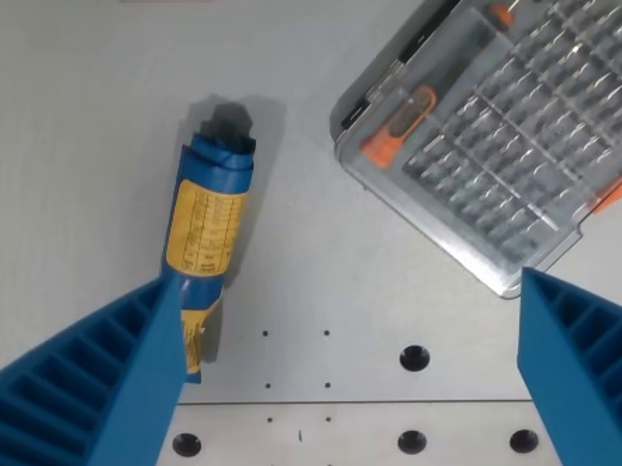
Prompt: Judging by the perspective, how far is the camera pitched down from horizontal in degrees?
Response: 67°

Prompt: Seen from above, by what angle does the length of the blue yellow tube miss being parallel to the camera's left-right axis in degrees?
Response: 76°

